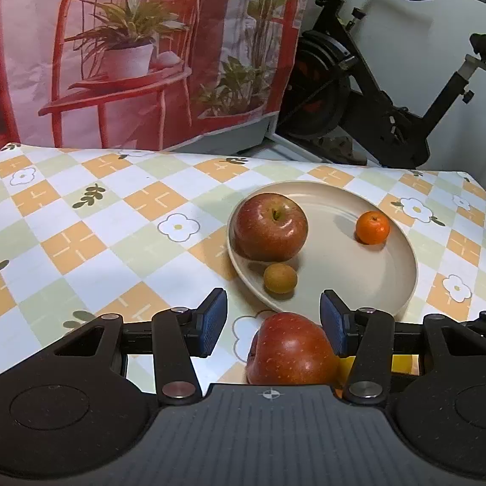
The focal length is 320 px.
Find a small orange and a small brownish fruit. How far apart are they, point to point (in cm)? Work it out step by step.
Small orange: pixel (372, 227), depth ~ 33.3 cm
Small brownish fruit: pixel (281, 278), depth ~ 26.4 cm
Offset in the image plane ~ 10.9 cm
Depth offset = 33.3 - 26.4 = 6.9 cm
Straight-line distance = sqrt(offset in the image plane**2 + depth offset**2) = sqrt(10.9**2 + 6.9**2) = 12.9 cm
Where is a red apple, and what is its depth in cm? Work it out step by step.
Location: (271, 227)
Edge pixels: (230, 220), (307, 235)
Size in pixels = sqrt((307 - 230)**2 + (235 - 220)**2) = 78 px
Physical size ~ 7.0 cm
Depth = focal length * physical size / size in pixels = 320 * 7.0 / 78 = 28.7 cm
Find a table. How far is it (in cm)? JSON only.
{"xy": [66, 231], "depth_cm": 28.3}
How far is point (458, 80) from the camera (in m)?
0.900
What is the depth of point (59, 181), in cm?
33.8
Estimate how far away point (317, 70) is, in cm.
120.7
